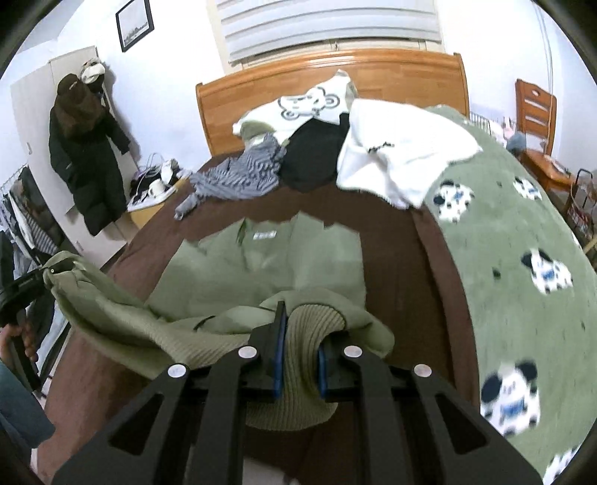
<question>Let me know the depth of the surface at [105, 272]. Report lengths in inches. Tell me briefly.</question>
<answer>The camera sees the surface at [105, 272] at a depth of 54.2 in.</answer>
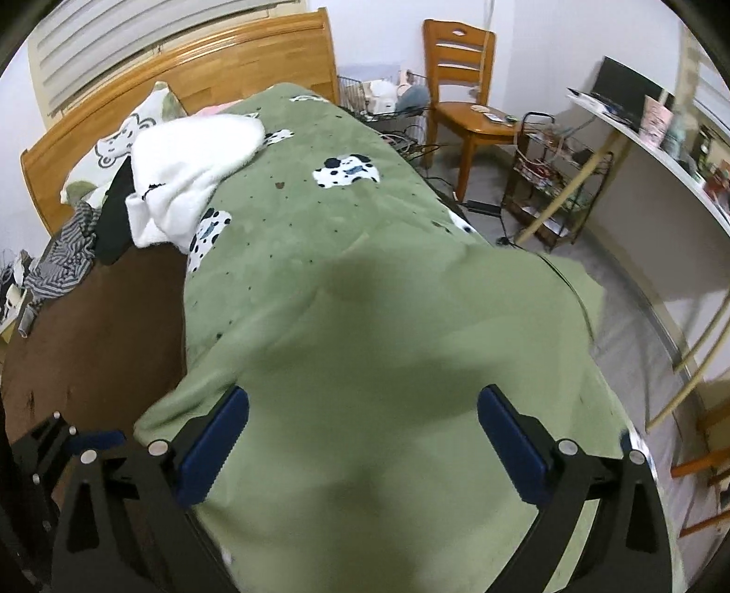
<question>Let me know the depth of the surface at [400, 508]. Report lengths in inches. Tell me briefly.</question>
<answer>The camera sees the surface at [400, 508] at a depth of 4.7 in.</answer>
